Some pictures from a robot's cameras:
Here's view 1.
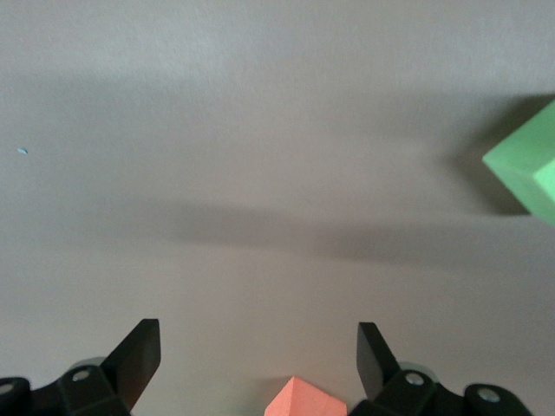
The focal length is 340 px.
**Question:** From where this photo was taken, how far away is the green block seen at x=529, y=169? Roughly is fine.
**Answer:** approximately 0.18 meters

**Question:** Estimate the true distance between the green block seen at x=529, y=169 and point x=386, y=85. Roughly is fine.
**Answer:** approximately 0.10 meters

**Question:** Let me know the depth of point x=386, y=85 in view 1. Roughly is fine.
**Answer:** approximately 0.23 meters

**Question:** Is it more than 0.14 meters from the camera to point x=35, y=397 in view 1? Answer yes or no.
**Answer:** no

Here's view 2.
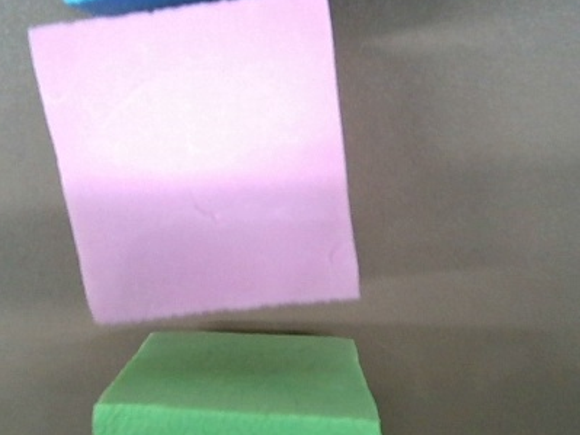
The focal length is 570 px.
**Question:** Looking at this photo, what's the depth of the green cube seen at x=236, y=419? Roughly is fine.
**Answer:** approximately 0.11 meters

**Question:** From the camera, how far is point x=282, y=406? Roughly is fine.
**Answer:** approximately 0.12 meters

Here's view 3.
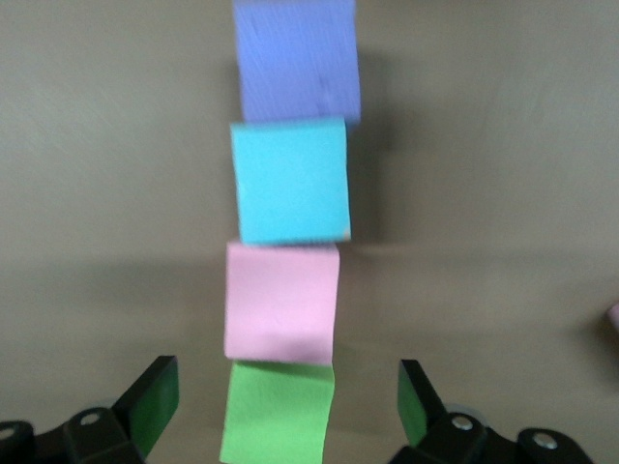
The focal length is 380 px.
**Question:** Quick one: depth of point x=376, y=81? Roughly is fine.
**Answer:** approximately 0.25 meters

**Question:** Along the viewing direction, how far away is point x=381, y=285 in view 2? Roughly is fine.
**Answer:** approximately 0.18 meters

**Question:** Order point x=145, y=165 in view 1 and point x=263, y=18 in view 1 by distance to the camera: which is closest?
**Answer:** point x=263, y=18 in view 1

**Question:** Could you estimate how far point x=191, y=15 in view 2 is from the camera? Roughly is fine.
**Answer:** approximately 0.11 meters

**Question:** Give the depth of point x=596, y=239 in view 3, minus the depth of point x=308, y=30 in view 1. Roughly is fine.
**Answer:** 0.04 meters

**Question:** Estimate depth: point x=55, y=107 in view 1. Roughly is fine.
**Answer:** approximately 0.26 meters

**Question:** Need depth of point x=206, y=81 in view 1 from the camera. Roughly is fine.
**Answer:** approximately 0.24 meters

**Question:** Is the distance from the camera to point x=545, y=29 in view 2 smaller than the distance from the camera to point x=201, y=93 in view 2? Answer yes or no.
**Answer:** no

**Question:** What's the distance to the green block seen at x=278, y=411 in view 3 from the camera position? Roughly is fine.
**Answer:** approximately 0.21 meters

